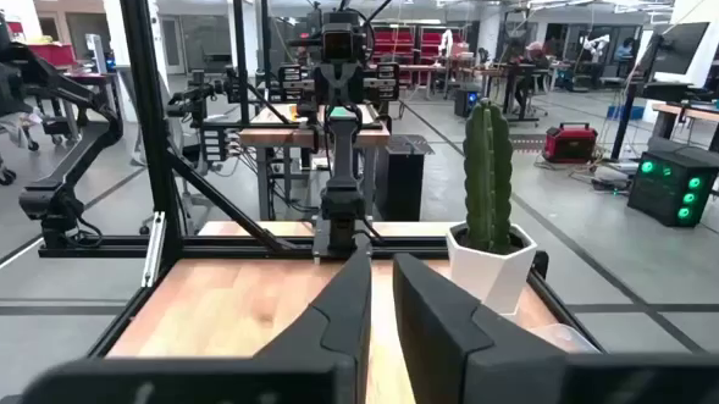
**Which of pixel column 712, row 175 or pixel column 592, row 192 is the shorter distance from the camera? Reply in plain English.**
Between pixel column 712, row 175 and pixel column 592, row 192, the lens is nearest to pixel column 712, row 175.

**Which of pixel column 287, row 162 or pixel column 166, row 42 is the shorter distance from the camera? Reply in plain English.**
Between pixel column 287, row 162 and pixel column 166, row 42, the lens is nearest to pixel column 287, row 162.

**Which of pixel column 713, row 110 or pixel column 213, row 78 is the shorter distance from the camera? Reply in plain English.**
Between pixel column 713, row 110 and pixel column 213, row 78, the lens is nearest to pixel column 213, row 78.

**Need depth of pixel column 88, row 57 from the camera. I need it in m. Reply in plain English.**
The range from the camera to pixel column 88, row 57 is 4.27 m.

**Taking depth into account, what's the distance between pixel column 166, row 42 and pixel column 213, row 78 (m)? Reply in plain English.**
The Euclidean distance from pixel column 166, row 42 to pixel column 213, row 78 measures 2.67 m.

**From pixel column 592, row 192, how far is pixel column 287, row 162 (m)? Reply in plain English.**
The 3D distance between pixel column 592, row 192 and pixel column 287, row 162 comes to 2.72 m.

